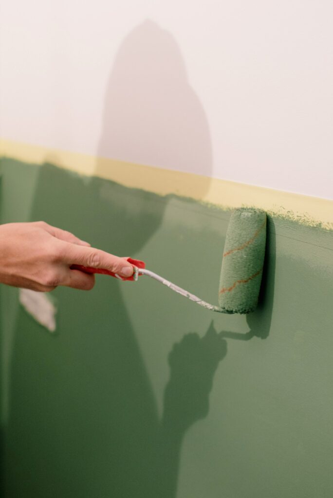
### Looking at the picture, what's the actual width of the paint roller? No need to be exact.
Somewhere near 10 centimetres.

